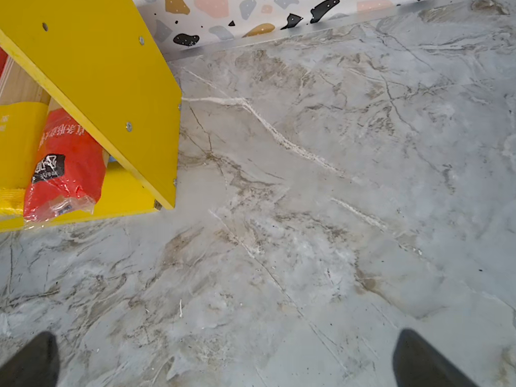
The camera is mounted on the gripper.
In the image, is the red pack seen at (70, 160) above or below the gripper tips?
Above.

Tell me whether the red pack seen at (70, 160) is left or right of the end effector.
Left.

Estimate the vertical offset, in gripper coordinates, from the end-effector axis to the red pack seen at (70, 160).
Down by 60 mm.

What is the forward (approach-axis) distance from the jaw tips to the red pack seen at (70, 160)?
Roughly 218 mm.

